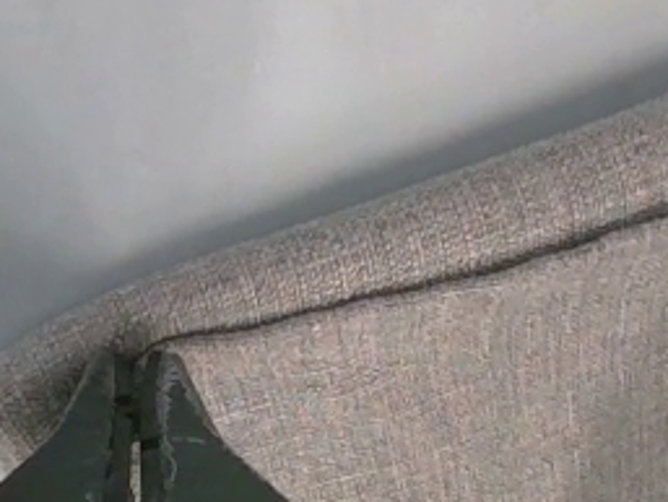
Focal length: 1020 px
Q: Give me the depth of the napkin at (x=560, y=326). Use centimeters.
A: 17.0 centimeters
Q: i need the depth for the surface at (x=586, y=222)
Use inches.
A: 6.4 inches
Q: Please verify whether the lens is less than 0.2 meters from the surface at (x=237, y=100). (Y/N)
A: Y
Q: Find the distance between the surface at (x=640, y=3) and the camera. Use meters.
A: 0.158 meters
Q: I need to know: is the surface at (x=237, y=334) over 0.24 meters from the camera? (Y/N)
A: N
